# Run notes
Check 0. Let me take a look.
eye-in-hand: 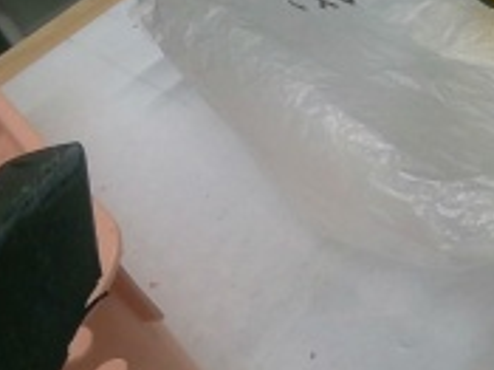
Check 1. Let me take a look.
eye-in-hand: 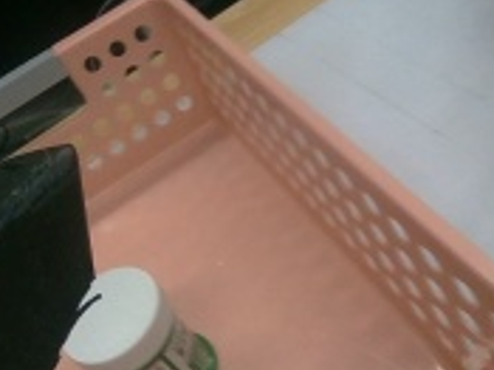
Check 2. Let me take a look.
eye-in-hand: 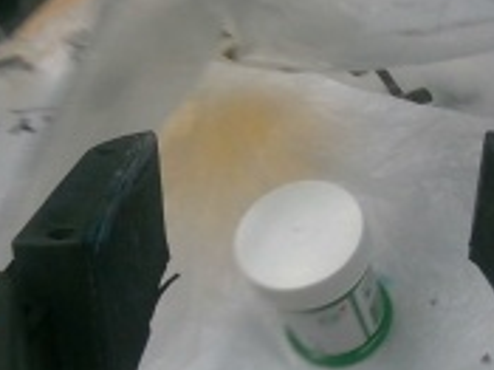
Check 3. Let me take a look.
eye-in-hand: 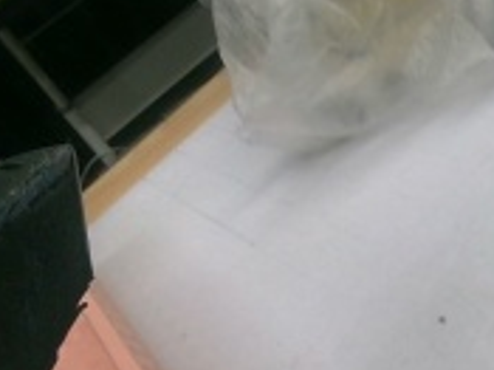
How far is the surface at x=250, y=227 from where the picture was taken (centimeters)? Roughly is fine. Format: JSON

{"estimate_cm": 34}

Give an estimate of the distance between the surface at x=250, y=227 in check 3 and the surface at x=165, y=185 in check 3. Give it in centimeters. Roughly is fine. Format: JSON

{"estimate_cm": 11}

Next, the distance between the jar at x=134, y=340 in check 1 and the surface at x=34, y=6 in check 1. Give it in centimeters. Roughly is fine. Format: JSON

{"estimate_cm": 163}

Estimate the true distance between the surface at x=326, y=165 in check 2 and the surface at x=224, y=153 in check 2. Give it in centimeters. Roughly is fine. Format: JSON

{"estimate_cm": 5}

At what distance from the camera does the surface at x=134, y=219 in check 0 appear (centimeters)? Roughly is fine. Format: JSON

{"estimate_cm": 26}

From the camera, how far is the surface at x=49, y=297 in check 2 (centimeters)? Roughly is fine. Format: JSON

{"estimate_cm": 8}

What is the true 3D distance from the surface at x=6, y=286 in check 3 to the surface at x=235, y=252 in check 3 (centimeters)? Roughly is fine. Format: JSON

{"estimate_cm": 25}

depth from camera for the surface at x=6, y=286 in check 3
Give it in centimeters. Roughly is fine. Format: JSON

{"estimate_cm": 8}

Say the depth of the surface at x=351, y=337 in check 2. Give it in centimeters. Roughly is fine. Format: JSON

{"estimate_cm": 20}

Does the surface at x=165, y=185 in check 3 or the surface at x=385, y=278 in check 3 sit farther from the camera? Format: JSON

{"estimate": "surface at x=165, y=185 in check 3"}

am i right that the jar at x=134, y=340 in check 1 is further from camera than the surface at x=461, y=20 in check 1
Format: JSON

{"estimate": false}

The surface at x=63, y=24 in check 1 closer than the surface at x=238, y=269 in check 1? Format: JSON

{"estimate": false}

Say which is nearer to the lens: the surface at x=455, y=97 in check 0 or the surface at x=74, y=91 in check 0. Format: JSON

{"estimate": "surface at x=455, y=97 in check 0"}

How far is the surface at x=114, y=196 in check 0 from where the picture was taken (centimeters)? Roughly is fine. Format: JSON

{"estimate_cm": 28}

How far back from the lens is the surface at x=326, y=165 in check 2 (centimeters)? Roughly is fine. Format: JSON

{"estimate_cm": 27}

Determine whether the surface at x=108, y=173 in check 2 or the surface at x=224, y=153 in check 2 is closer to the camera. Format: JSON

{"estimate": "surface at x=108, y=173 in check 2"}

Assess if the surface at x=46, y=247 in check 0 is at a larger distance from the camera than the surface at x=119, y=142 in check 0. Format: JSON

{"estimate": false}

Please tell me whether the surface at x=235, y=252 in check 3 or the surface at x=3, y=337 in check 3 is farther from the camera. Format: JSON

{"estimate": "surface at x=235, y=252 in check 3"}

